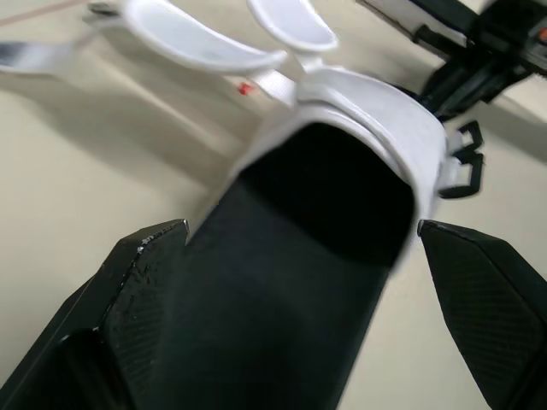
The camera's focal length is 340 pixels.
**Question:** checking depth order, the spot at pixel column 238, row 108 or the spot at pixel column 314, row 243 nearer the camera? Answer in a sentence.
**Answer:** It looks like the spot at pixel column 314, row 243 is nearer.

**Question:** Which is further into the scene, the spot at pixel column 28, row 103 or the spot at pixel column 131, row 309? Answer in a sentence.
**Answer:** That's the spot at pixel column 28, row 103.

**Question:** Determine whether the spot at pixel column 112, row 116 or the spot at pixel column 371, row 14 is closer to the camera. Tell me briefly.
**Answer:** The spot at pixel column 112, row 116, I think.

**Question:** What's the range from the camera to the spot at pixel column 97, row 81, in inches? Tell me briefly.
**Answer:** About 7.5 in from the camera.

**Question:** Tell me the distance between the spot at pixel column 97, row 81 and the spot at pixel column 28, row 103. Give it in inches. Tell me briefly.
**Answer:** Roughly 1.5 in.

